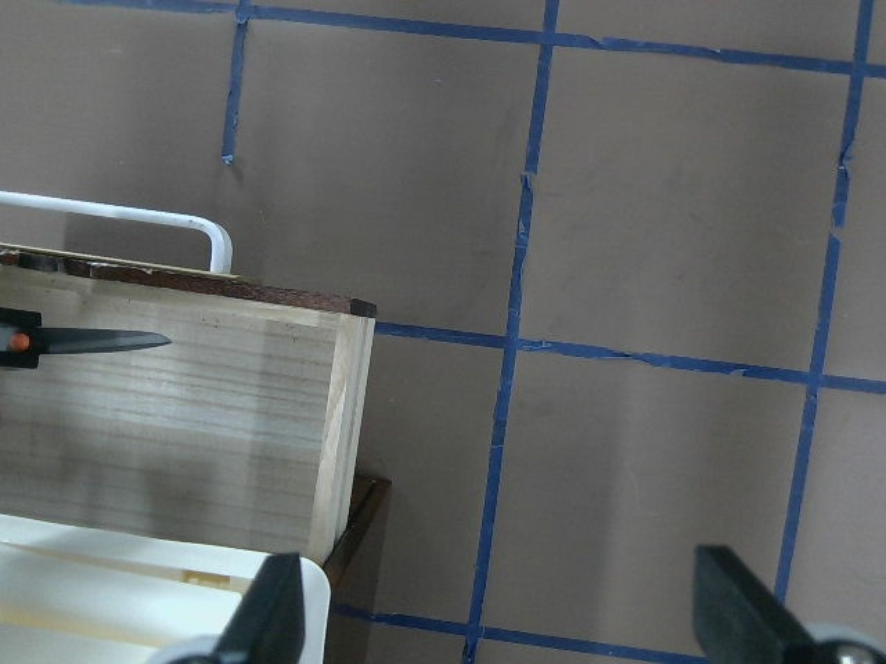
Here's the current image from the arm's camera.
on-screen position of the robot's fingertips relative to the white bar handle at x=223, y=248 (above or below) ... below
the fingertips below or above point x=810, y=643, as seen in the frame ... above
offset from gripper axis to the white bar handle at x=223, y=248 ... left 14.1 cm; up 8.7 cm
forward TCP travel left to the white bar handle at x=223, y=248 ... 21.8 cm
